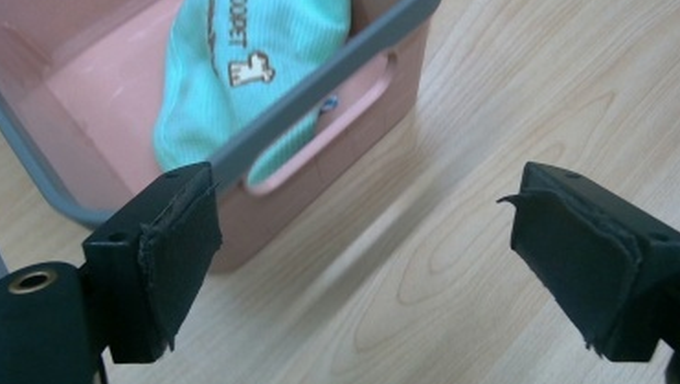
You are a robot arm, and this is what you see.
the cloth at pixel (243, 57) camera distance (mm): 208
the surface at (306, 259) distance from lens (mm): 209
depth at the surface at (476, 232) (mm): 204
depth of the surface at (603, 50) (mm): 246
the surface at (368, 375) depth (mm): 180
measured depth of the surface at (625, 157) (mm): 212
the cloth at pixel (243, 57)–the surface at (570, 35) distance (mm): 206
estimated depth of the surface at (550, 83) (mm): 240
